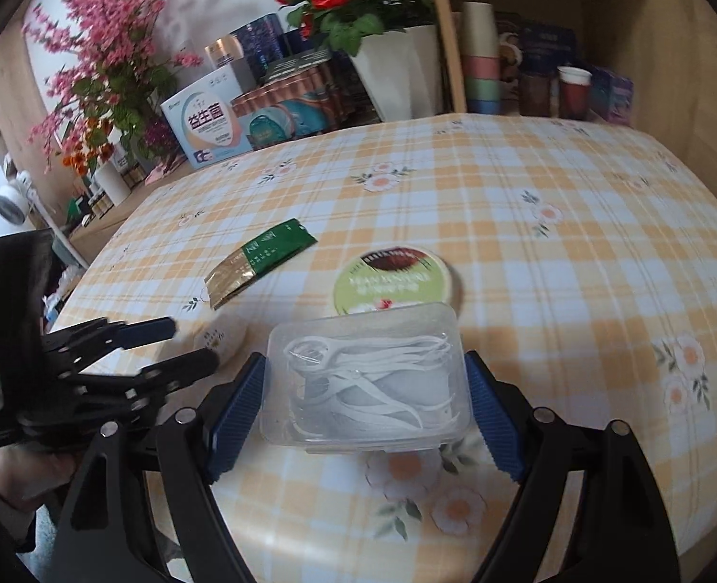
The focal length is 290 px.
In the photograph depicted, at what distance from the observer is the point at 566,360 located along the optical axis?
0.451 ft

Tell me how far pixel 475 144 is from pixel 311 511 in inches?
15.99

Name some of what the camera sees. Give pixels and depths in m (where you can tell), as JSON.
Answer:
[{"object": "tablecloth", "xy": [556, 242], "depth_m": 0.193}, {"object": "clear box", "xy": [365, 376]}]

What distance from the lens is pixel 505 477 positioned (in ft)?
0.365

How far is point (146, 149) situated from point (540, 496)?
1243mm

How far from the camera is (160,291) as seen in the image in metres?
0.288

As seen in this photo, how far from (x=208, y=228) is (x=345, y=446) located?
0.342 meters

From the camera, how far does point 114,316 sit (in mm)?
289

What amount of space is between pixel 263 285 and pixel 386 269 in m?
0.111

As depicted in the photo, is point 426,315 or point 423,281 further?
point 423,281

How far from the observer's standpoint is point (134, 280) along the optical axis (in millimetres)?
330

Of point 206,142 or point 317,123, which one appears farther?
point 206,142

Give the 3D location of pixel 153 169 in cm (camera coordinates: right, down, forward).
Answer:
(-86.7, -50.1, 94.0)

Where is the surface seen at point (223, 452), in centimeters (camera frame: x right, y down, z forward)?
(-3.8, 4.6, 6.8)

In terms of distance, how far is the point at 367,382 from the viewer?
0.119 meters

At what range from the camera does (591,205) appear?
20.8cm

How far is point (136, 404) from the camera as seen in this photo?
0.099 m

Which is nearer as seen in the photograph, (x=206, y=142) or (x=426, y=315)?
(x=426, y=315)
